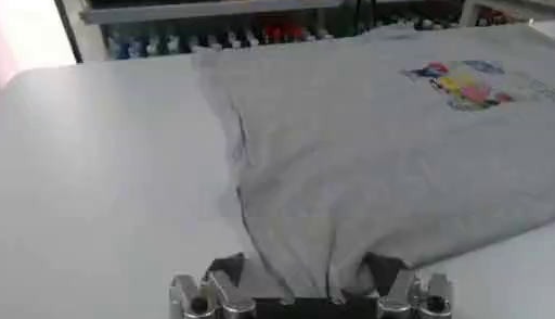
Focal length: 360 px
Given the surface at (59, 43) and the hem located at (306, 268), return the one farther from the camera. the surface at (59, 43)
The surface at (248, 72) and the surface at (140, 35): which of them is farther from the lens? the surface at (140, 35)
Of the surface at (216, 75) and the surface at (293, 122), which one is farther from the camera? the surface at (216, 75)
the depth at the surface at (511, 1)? ~108.3 cm
